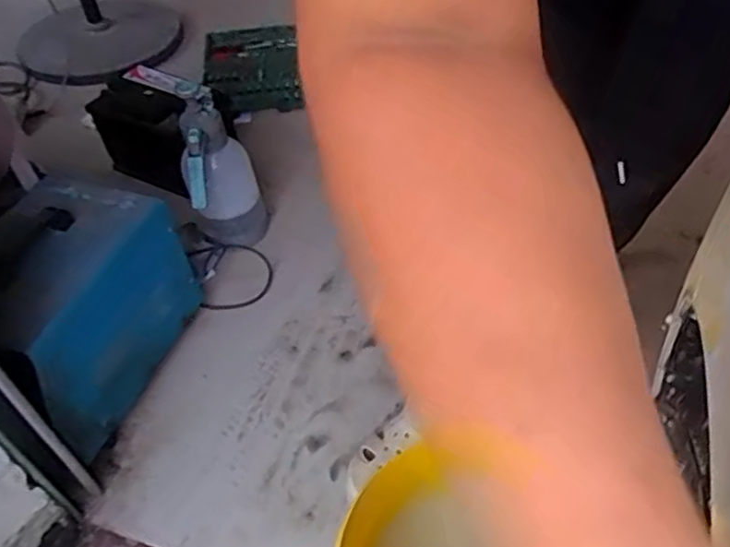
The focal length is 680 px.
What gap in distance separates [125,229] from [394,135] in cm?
87.0

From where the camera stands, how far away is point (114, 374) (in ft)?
3.449

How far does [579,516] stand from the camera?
0.167 m

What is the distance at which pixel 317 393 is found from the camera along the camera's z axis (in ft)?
3.671

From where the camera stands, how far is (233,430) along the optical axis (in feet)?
3.610

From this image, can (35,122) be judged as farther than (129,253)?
Yes

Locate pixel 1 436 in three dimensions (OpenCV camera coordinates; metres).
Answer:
(-0.403, 0.182, 0.858)

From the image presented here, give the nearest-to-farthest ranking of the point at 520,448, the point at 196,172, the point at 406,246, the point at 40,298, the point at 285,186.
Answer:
the point at 520,448
the point at 406,246
the point at 40,298
the point at 196,172
the point at 285,186

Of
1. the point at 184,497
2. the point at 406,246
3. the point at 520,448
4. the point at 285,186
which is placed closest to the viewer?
the point at 520,448

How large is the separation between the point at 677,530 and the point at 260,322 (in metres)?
1.104

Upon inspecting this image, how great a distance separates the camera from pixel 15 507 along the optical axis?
35.51 inches

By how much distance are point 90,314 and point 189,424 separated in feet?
0.800

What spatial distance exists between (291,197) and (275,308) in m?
0.256

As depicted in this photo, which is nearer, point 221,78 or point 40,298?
point 40,298

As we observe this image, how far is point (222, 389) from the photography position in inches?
45.10

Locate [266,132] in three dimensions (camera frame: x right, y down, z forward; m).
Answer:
(-0.212, -0.322, 1.576)

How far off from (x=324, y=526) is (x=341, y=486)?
2.29 inches

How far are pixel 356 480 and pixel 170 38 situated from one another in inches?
53.99

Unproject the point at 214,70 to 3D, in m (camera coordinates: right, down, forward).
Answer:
(-0.359, -0.505, 1.739)

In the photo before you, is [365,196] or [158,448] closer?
[365,196]

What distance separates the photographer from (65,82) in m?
1.640

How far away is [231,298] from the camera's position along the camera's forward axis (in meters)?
1.260

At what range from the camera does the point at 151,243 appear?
107.0 cm
